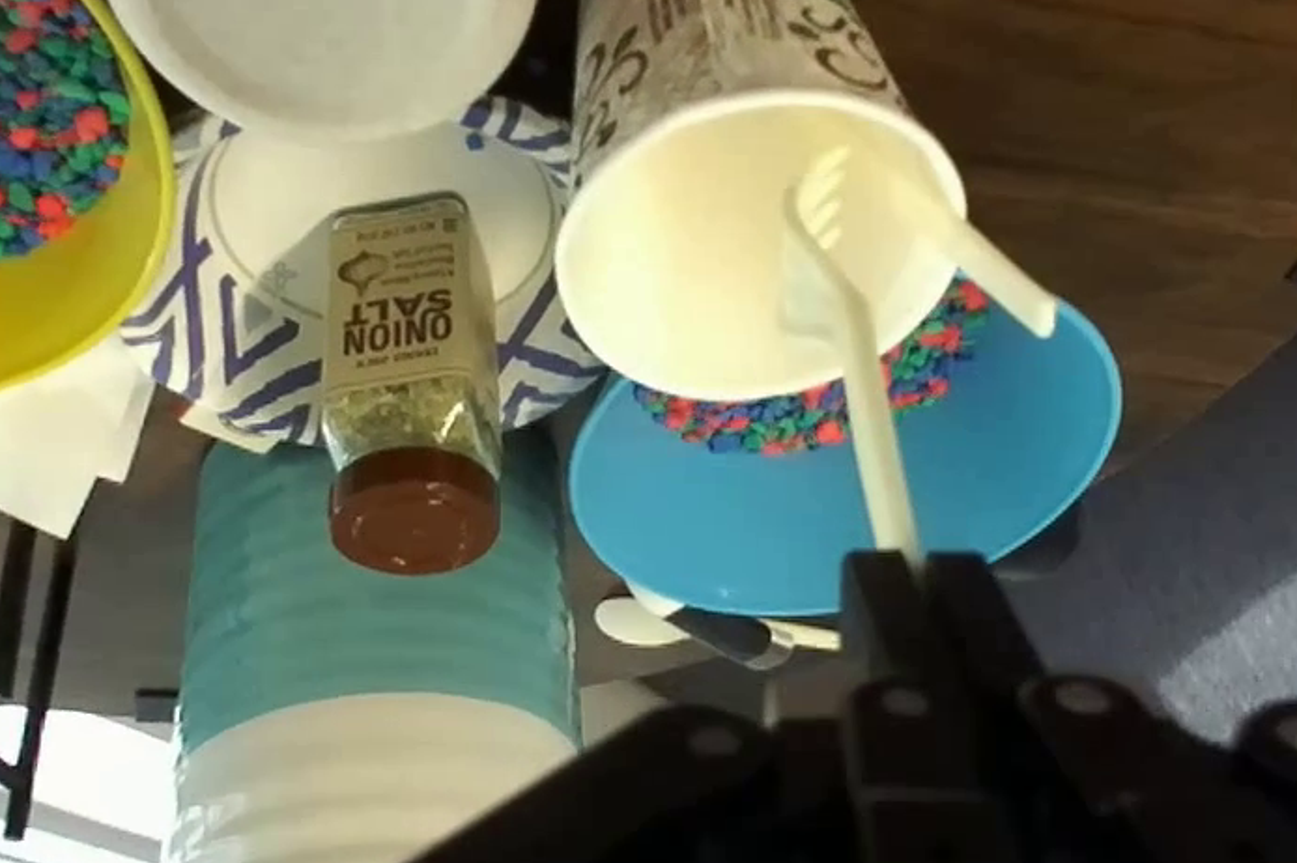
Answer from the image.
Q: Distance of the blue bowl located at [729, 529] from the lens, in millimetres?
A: The blue bowl located at [729, 529] sits about 507 millimetres away.
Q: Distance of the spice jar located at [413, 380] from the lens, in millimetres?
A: The spice jar located at [413, 380] sits about 372 millimetres away.
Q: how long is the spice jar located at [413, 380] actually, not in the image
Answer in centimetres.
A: About 11.3 centimetres, I think.
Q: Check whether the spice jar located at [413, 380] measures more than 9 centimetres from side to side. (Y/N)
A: N
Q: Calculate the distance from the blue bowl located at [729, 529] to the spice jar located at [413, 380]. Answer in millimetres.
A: Around 169 millimetres.
